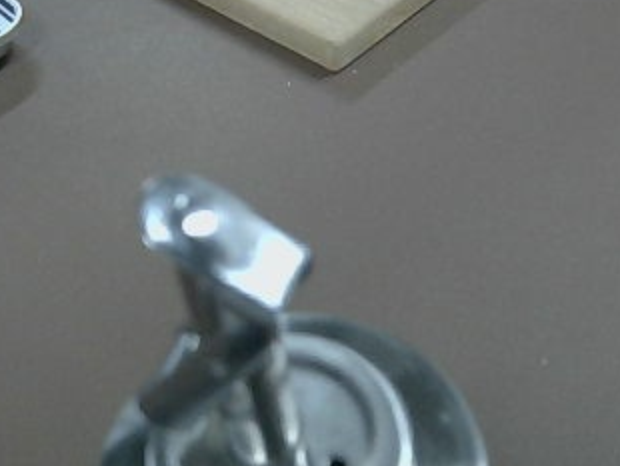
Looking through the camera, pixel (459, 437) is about 12.4 cm away.
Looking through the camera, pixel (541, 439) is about 29.5 cm away.
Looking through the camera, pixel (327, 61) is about 42.3 cm away.
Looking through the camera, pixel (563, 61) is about 41.6 cm away.
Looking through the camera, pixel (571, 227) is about 35.2 cm away.
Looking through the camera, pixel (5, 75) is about 45.0 cm away.
